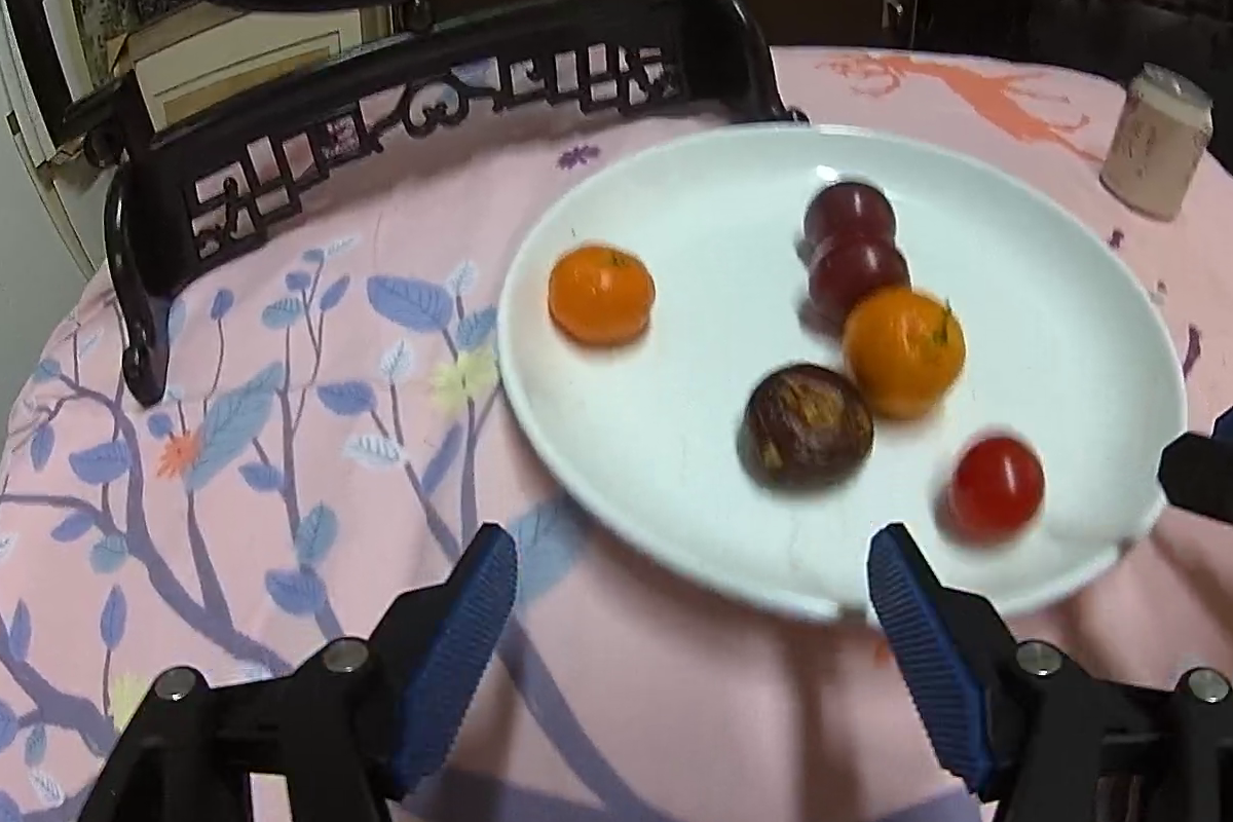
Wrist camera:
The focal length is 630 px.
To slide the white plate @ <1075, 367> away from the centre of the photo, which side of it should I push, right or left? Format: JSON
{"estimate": "left"}

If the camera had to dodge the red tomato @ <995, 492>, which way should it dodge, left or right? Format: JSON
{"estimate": "left"}

